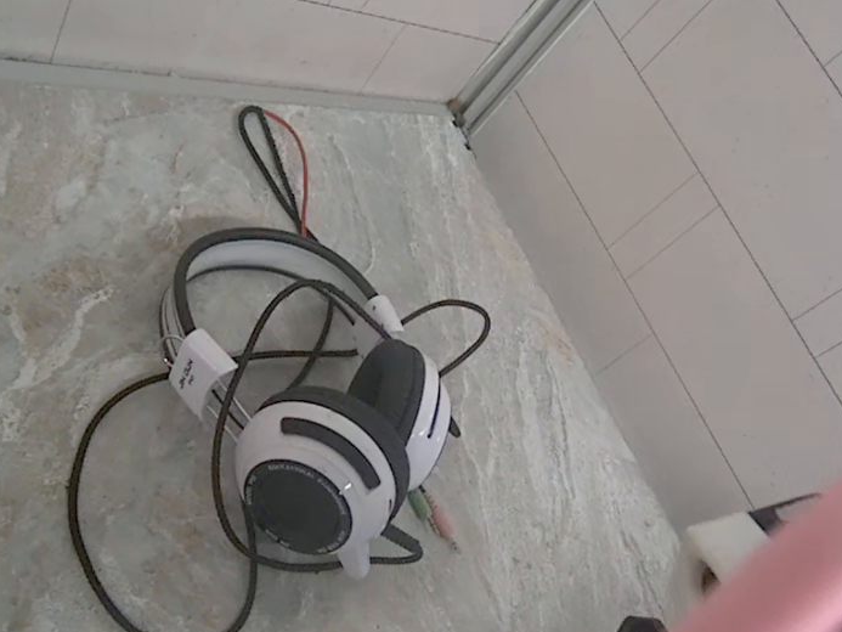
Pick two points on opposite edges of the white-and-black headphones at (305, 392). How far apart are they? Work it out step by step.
Real size: about 12.3 cm
Endpoints: (234, 432), (403, 339)
Size in pixels = sqrt((403 - 234)^2 + (432 - 339)^2) = 193 px
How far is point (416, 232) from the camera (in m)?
0.745
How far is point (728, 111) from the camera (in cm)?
75.6
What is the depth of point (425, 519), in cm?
59.3
